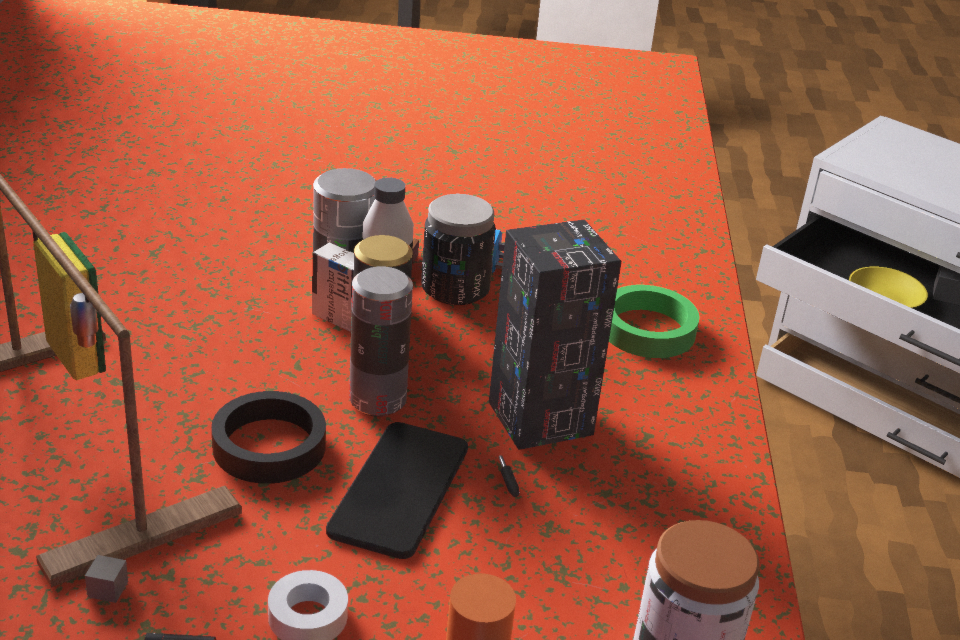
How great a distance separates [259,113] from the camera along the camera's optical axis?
1697 mm

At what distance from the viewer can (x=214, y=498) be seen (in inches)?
42.03

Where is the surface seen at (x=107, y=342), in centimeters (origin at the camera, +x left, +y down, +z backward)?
(36.0, 2.2, -125.5)

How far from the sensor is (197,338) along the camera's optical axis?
1.27 meters

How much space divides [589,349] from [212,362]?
368mm

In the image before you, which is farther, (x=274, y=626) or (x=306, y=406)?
(x=306, y=406)

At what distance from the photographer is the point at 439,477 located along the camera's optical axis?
1.12 m

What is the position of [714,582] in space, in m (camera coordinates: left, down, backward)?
(-0.158, 0.177, -0.878)

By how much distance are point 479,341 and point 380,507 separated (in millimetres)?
275

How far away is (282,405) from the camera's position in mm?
1167

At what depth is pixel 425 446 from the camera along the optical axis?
1149mm

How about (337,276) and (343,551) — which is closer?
(343,551)

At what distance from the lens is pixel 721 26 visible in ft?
15.24

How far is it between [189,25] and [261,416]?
0.94 metres

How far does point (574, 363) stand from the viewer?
3.718 feet

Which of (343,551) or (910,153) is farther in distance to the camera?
(910,153)

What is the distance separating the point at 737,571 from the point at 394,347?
39.1 cm
